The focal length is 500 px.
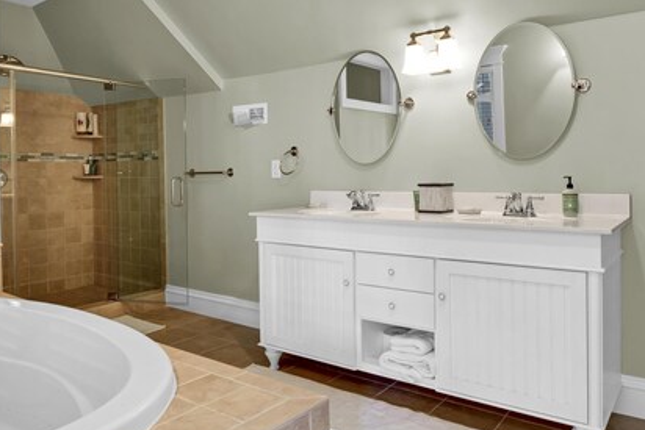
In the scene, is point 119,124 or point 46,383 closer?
point 46,383

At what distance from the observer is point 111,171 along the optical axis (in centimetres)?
424

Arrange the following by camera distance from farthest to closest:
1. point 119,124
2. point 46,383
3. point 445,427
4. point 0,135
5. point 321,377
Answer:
point 119,124
point 0,135
point 321,377
point 445,427
point 46,383

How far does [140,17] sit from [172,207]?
1.44m

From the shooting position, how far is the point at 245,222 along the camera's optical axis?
3675 mm

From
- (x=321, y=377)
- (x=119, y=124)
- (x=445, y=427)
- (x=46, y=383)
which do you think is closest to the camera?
(x=46, y=383)

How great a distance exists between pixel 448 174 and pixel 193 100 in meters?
2.23

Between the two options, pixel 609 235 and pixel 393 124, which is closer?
pixel 609 235

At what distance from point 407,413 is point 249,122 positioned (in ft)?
7.22

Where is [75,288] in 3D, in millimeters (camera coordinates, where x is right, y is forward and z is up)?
(-2062, 4438, -605)

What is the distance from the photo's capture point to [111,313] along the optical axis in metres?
3.93

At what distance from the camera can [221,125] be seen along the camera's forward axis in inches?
148

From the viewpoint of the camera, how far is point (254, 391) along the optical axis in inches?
50.9

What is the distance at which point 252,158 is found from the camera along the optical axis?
3.59 meters

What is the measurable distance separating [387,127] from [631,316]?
5.04 ft

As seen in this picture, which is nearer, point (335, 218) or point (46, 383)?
point (46, 383)

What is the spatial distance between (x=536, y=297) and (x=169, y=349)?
1313mm

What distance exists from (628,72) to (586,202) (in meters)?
0.59

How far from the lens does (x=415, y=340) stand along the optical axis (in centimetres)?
227

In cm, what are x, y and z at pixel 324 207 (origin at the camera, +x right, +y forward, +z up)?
(2, 317, 6)

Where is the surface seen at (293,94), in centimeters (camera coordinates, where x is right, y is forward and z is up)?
(-19, 331, 81)

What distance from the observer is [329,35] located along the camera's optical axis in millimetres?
2921

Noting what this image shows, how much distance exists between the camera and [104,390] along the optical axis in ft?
4.96
